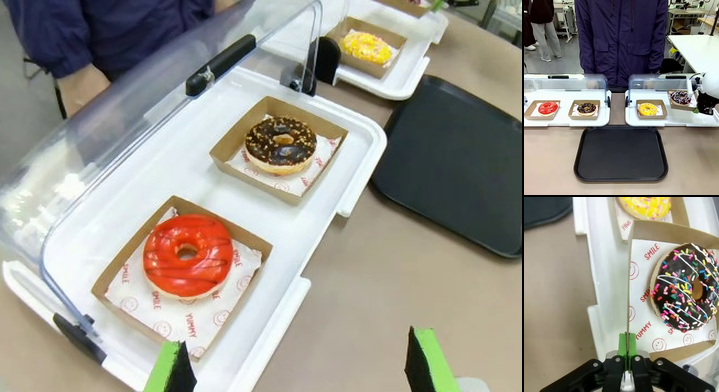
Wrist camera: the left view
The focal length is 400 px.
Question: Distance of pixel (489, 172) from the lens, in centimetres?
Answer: 55.5 cm or so.

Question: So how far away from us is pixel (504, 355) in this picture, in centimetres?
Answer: Roughly 37.5 cm.

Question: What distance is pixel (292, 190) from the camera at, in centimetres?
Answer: 48.3 cm or so.

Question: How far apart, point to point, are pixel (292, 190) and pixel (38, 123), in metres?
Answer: roughly 1.861 m

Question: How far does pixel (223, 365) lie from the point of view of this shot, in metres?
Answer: Roughly 0.355 m.

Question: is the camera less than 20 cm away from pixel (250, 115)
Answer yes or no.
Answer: No.

